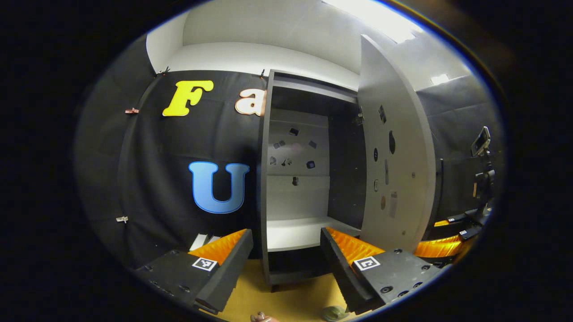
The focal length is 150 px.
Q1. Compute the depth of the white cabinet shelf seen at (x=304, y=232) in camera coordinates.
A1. 46.6 centimeters

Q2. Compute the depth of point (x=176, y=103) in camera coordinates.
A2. 62.1 centimeters

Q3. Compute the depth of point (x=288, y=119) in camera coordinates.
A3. 70.8 centimeters

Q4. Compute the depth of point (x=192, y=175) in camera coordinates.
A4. 65.1 centimeters

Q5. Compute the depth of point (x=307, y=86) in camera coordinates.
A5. 44.8 centimeters

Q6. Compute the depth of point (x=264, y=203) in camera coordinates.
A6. 33.4 centimeters

